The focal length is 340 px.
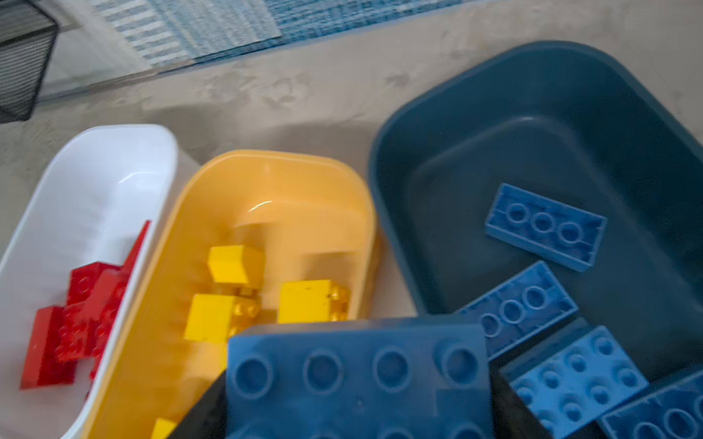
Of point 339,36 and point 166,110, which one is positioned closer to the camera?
point 339,36

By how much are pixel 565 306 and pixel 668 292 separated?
0.064m

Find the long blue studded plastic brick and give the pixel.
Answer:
(358, 407)

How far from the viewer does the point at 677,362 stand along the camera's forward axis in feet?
0.647

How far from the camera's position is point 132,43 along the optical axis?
1.404 feet

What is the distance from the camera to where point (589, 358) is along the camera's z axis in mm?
186

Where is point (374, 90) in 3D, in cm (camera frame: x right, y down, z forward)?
(2.3, -11.8, 32.5)

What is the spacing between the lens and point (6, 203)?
0.454 m

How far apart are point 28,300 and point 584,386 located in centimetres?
44.8

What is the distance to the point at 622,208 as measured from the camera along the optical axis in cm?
22.4

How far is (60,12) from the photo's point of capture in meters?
0.395

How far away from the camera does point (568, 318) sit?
0.718 feet

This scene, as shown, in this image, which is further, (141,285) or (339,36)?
(339,36)

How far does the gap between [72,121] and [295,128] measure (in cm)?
35.3

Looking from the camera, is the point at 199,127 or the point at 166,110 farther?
the point at 166,110

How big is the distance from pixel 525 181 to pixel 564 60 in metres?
0.080

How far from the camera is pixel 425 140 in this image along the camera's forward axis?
0.256 metres

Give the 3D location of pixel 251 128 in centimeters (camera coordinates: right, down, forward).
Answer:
(-10.6, -9.0, 35.8)
